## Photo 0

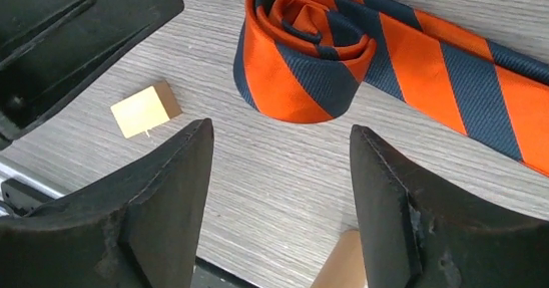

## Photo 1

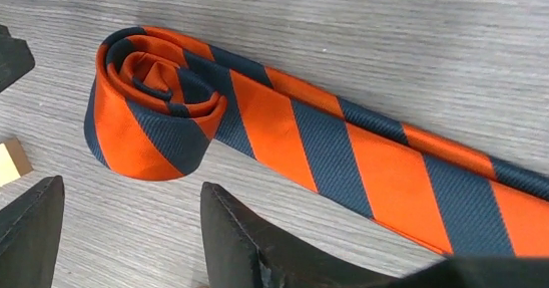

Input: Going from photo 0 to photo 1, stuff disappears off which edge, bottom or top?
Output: bottom
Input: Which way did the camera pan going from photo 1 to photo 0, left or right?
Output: left
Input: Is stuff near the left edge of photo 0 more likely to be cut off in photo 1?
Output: yes
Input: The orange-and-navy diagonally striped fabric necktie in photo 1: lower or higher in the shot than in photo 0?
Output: lower
